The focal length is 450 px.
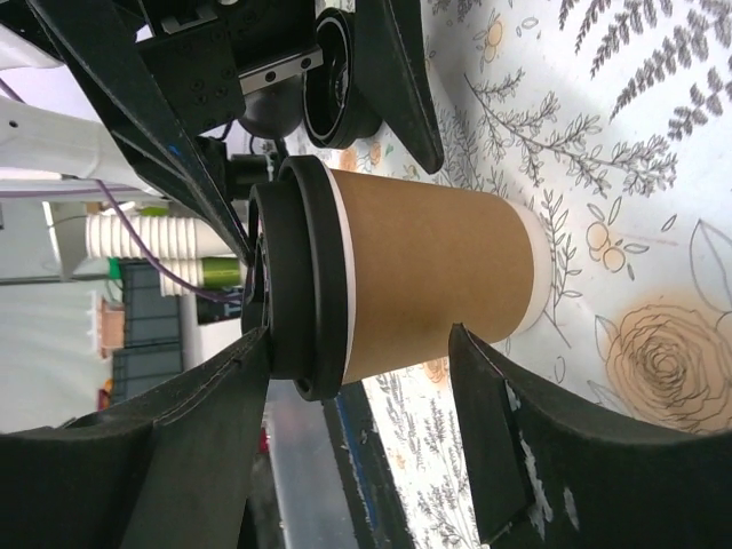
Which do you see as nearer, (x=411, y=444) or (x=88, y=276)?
(x=411, y=444)

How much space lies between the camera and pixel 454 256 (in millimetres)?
153

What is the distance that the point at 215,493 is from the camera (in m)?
0.093

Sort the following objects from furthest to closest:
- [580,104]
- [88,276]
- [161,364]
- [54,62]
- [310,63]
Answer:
[88,276]
[161,364]
[54,62]
[310,63]
[580,104]

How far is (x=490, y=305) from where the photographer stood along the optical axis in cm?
16.5

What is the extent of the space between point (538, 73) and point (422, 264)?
9.6 cm

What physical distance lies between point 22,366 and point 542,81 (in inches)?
128.37

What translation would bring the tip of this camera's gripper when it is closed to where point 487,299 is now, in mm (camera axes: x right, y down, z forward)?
(45, -12, 14)

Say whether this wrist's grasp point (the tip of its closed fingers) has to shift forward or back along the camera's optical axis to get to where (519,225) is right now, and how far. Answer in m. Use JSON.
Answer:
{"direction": "forward", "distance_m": 0.027}

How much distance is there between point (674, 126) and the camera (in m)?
0.130

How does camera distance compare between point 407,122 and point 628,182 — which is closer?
point 628,182

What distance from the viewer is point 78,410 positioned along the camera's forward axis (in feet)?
8.381

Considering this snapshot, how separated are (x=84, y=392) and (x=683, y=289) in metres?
3.102

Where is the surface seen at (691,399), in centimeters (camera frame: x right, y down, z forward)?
(9.5, 3.5, 13.0)

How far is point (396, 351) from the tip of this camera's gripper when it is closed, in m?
0.013

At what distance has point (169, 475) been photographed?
0.072 meters

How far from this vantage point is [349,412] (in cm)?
41.8

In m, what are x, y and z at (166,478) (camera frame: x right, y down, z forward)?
(-0.032, 0.032, 0.071)

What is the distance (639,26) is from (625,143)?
0.035 metres

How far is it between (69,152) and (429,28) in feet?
1.255

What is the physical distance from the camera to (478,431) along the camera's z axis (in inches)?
4.50

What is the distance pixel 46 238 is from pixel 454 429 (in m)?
3.621

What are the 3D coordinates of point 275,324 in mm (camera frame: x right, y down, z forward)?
(-27, 13, 134)

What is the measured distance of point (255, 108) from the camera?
43.9 cm

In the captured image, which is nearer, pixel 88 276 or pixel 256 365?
pixel 256 365

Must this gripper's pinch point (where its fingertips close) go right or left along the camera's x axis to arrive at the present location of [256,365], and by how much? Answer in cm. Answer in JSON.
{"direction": "left", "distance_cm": 3.0}

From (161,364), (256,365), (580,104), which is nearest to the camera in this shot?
(256,365)
